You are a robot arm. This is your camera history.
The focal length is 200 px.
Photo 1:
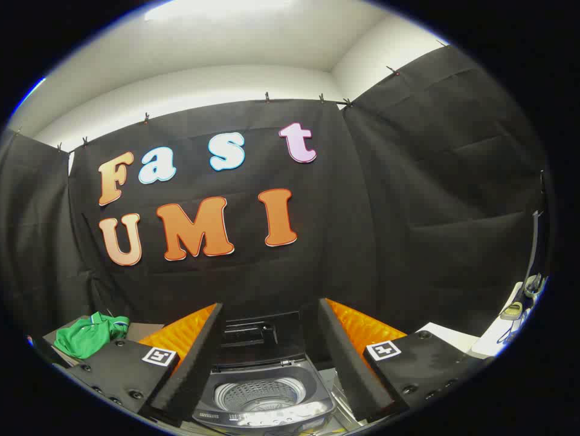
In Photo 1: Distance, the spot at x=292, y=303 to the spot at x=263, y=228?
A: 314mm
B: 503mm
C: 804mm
B
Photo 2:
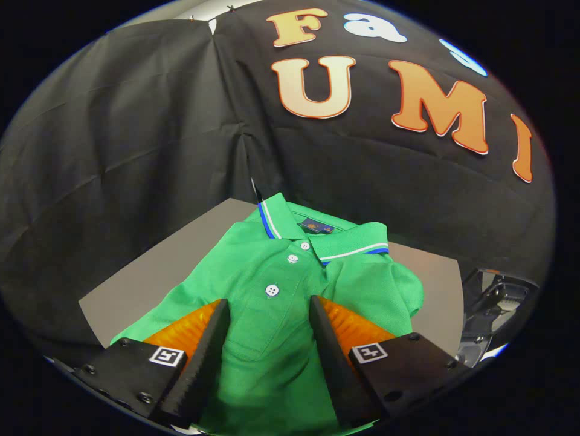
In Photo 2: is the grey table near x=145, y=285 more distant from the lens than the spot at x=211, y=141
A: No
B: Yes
A
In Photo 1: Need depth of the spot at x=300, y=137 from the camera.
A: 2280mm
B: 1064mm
B
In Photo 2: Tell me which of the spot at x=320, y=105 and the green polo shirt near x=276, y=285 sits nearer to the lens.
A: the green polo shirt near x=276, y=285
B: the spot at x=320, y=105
A
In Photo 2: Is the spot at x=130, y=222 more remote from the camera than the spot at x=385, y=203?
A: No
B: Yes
A
